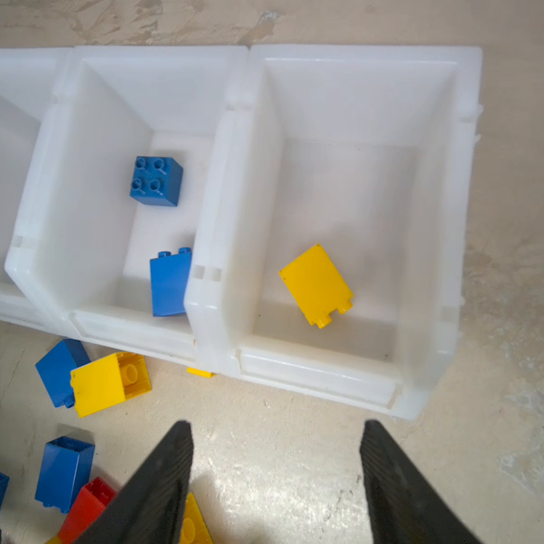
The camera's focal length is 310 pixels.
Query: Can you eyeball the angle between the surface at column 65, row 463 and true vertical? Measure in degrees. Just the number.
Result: 89
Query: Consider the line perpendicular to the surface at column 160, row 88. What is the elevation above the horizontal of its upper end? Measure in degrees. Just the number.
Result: 0
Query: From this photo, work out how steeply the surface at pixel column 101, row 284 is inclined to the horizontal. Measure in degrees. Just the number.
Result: 89
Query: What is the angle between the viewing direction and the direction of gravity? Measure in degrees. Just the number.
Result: 15
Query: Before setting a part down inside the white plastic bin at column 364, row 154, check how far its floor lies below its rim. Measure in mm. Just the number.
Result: 77
